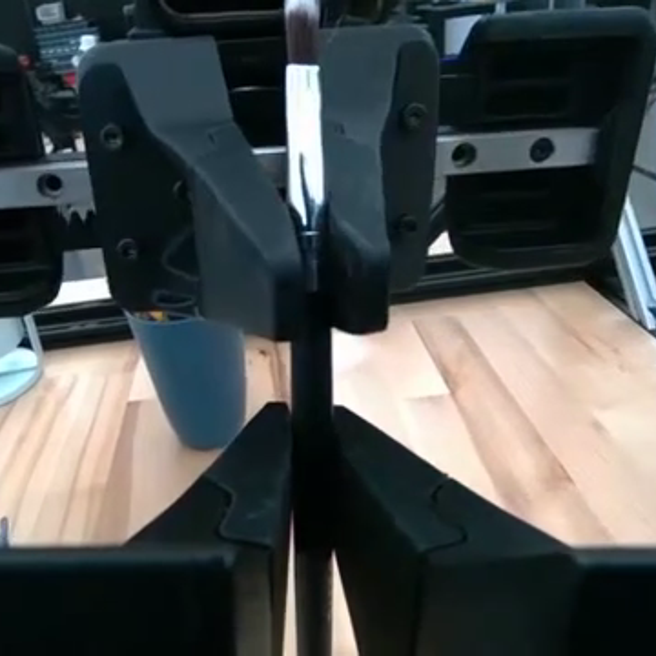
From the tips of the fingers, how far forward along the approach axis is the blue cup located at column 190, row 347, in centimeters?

27.8cm.

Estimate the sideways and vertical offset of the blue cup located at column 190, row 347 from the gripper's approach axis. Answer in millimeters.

Left by 55mm / down by 91mm.

